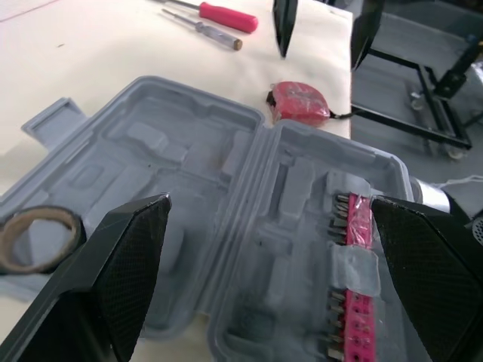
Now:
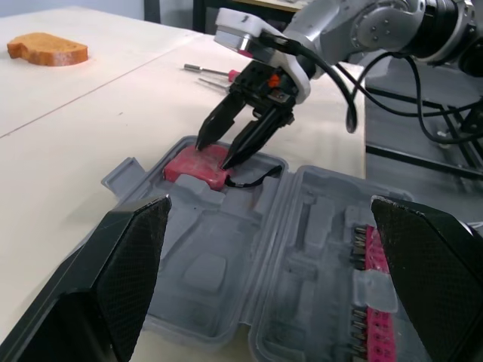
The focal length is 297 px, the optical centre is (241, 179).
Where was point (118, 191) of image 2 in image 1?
[47, 141]
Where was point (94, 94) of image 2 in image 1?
[27, 15]
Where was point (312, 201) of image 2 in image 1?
[290, 162]
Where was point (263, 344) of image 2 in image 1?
[224, 339]
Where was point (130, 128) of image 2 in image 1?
[72, 62]
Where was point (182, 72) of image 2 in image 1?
[143, 1]
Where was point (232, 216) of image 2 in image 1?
[194, 176]
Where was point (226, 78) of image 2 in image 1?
[197, 12]
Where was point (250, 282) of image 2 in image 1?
[212, 260]
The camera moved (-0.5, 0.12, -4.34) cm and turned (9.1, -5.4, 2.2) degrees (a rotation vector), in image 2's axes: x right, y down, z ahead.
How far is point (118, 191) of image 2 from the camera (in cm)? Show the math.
Match in image 1: (47, 141)
Lens distortion: small
Corrected for the turn = (47, 141) rotated by (-9.1, 5.4, -2.2) degrees = (85, 196)
Disparity in x = 85 - 118 = -33 px
Pixels from centre = 85 - 241 = -156 px
Depth = (focal length × move right - pixels from centre × move ahead) / disparity = (297 × (-0.5) - (-156) × (-4.34)) / (-33) = (-148.5 - 677.04) / (-33) = -825.54 / (-33) = 25.0 cm
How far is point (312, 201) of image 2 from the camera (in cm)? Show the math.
Match in image 1: (290, 162)
Lens distortion: small
Corrected for the turn = (290, 162) rotated by (-9.1, 5.4, -2.2) degrees = (320, 207)
Disparity in x = 320 - 312 = 8 px, too small to triangulate
Depth by eye ≈ 27.1 cm
